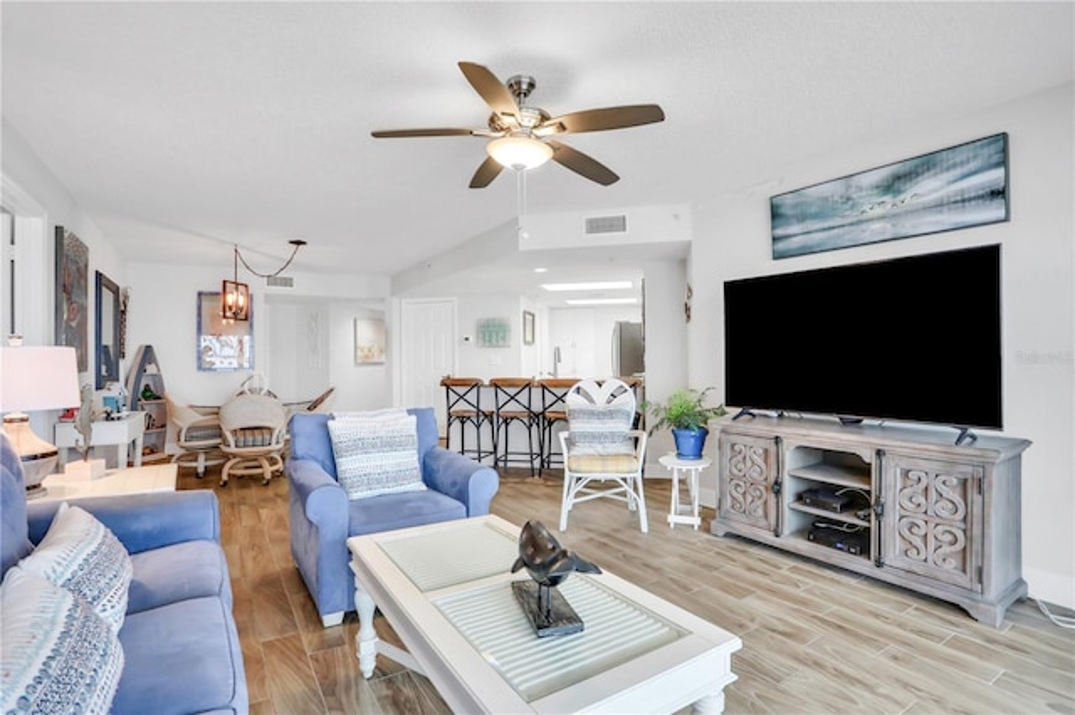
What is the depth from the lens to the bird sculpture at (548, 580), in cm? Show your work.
Edge pixels: (539, 521), (539, 637)
Physical size parallel to the image plane ≈ 31.6 cm
Apparent size = 637 - 521 = 116 px
Focal length ≈ 540 px
Depth = focal length · physical size / apparent size = 540 · 31.6 / 116 = 147.1 cm
